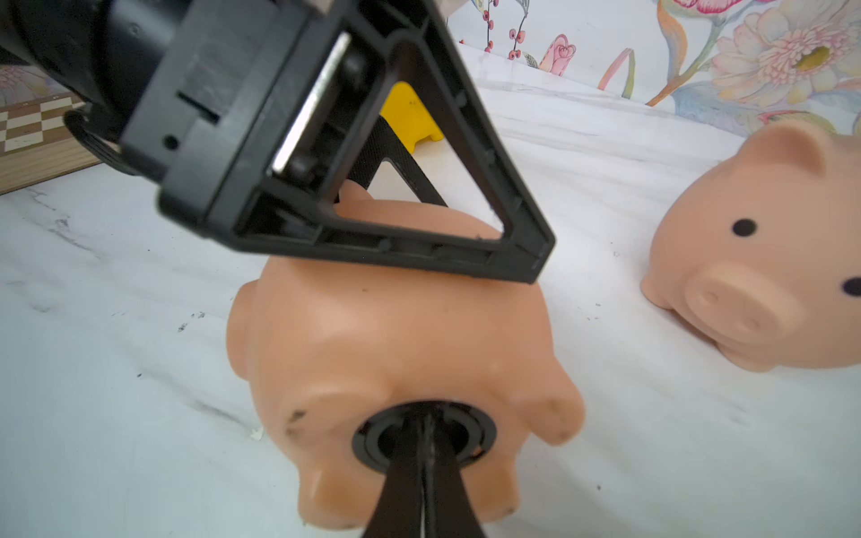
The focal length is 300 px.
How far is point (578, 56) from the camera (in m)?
0.466
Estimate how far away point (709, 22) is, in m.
0.351
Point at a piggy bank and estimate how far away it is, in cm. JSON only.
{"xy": [754, 270], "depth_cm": 13.3}
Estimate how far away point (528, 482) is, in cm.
13.7
